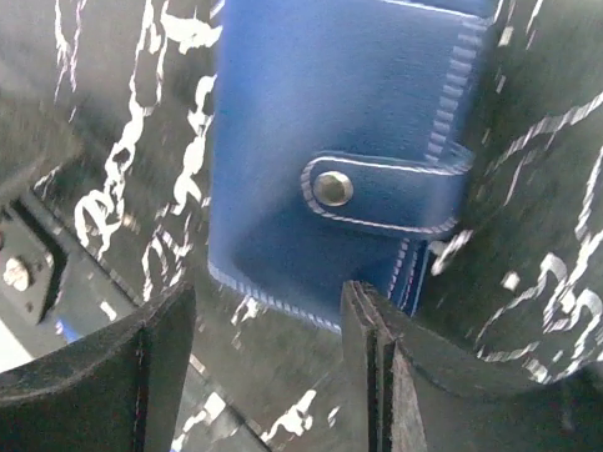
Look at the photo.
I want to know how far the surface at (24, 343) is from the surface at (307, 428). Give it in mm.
approx. 230 mm

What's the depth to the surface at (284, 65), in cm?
approx. 13.1 cm

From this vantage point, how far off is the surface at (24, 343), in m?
approx. 0.331 m

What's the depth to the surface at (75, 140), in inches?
approx. 4.6 in

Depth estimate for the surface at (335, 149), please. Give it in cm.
approx. 13.2 cm

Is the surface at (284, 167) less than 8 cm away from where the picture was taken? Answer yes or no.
no

